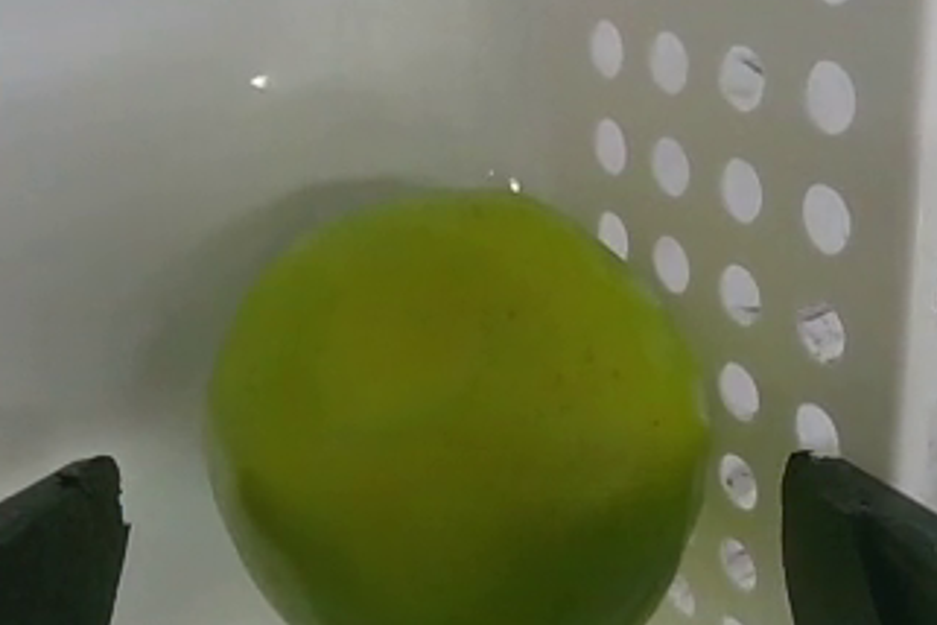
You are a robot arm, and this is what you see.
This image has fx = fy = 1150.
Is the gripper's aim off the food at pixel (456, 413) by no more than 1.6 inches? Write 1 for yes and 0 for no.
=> 1
